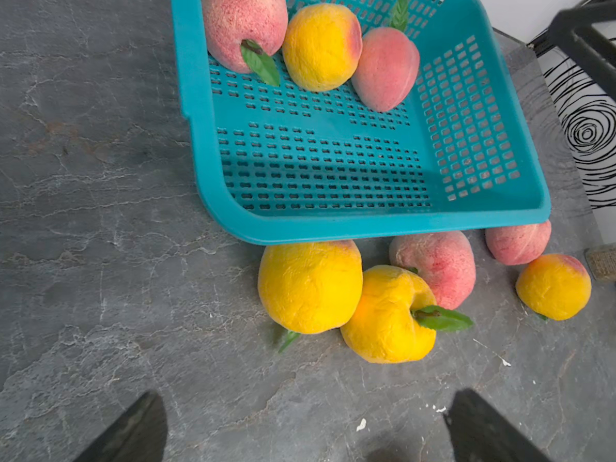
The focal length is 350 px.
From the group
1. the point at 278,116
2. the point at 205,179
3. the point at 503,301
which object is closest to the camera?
the point at 205,179

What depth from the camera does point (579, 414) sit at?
0.470 m

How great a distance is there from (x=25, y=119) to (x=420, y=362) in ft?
1.216

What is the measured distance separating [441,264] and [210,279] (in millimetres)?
191

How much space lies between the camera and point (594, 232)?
64.8 cm

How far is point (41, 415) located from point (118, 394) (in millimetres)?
37

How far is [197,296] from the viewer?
252mm

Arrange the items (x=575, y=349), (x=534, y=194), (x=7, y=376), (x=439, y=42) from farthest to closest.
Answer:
(x=575, y=349)
(x=439, y=42)
(x=534, y=194)
(x=7, y=376)

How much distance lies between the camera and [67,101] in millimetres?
236

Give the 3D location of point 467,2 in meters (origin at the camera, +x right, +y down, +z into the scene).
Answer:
(0.183, -0.245, 0.384)

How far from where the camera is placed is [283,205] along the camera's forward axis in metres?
0.305

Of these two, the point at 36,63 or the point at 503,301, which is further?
the point at 503,301

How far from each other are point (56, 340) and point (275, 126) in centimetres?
22.1

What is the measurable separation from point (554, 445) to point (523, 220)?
0.288 meters

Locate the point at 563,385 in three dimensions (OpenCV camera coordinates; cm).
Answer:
(33.4, 18.8, 46.7)

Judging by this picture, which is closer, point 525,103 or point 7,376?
point 7,376

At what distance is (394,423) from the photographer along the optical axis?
314 millimetres

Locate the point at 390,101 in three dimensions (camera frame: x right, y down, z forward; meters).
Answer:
(0.087, -0.127, 0.357)

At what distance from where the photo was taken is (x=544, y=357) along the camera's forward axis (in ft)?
1.511

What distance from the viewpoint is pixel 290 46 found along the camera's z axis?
11.86 inches

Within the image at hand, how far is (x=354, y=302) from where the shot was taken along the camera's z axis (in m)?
0.249

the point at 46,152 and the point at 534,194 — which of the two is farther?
the point at 534,194

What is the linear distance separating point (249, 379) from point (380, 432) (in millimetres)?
127
